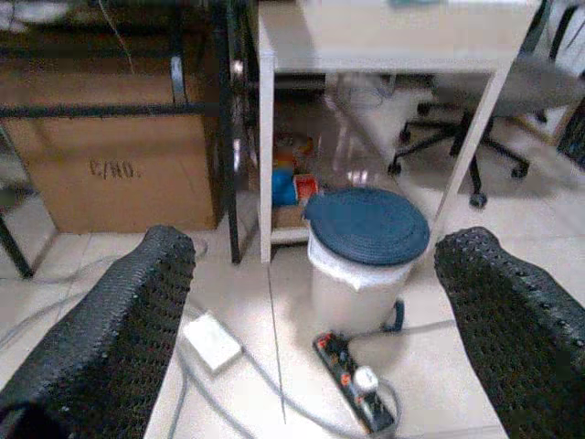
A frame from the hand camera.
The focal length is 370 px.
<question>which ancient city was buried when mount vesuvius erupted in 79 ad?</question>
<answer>pompeii was buried by the eruption, along with nearby towns like herculaneum.</answer>
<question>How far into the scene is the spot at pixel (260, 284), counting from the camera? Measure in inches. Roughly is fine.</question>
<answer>roughly 41 inches</answer>
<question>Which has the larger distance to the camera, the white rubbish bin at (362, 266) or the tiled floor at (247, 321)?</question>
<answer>the tiled floor</answer>
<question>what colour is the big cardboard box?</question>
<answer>brown</answer>
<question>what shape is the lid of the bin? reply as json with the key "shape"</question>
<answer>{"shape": "round"}</answer>
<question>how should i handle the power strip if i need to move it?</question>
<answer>switch it off and unplug it first, then lift it by its casing rather than pulling on the cord.</answer>
